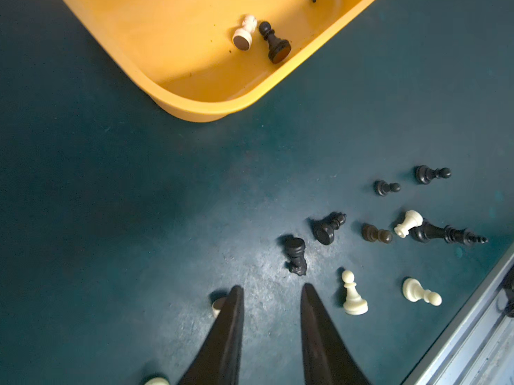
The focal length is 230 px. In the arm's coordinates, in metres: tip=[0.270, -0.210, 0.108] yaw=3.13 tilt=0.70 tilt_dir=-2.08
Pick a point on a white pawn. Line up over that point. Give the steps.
White pawn: at (354, 304)
Where the gripper would land: (226, 255)
Gap right in the picture ~ 0.112 m
Gap up in the picture ~ -0.044 m
Picture right, in the arm's axes = (cos(yaw), sin(yaw)) = (cos(3.13), sin(3.13)) = (-1.000, 0.012)
Picture up, in the arm's axes = (-sin(yaw), cos(yaw)) = (-0.012, -1.000)
Move = gap right * picture right + gap up * picture up = 0.112 * (-1.000, 0.012) + (-0.044) * (-0.012, -1.000) = (-0.111, 0.045) m
Goal = tip + move = (0.270, -0.210) + (-0.111, 0.045) = (0.159, -0.165) m
Distance to move = sqrt((-0.111)**2 + 0.045**2) = 0.120 m
Already lined up (within 0.02 m)? 0.120 >= 0.02, so no
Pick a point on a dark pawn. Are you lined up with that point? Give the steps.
Dark pawn: at (424, 173)
Where the gripper would land: (226, 255)
Gap right in the picture ~ 0.219 m
Gap up in the picture ~ 0.070 m
Picture right, in the arm's axes = (cos(yaw), sin(yaw)) = (cos(3.13), sin(3.13)) = (-1.000, 0.012)
Picture up, in the arm's axes = (-sin(yaw), cos(yaw)) = (-0.012, -1.000)
Move = gap right * picture right + gap up * picture up = 0.219 * (-1.000, 0.012) + 0.070 * (-0.012, -1.000) = (-0.220, -0.067) m
Goal = tip + move = (0.270, -0.210) + (-0.220, -0.067) = (0.050, -0.277) m
Distance to move = sqrt((-0.220)**2 + (-0.067)**2) = 0.230 m
Lined up (within 0.02 m)? 0.230 >= 0.02, so no
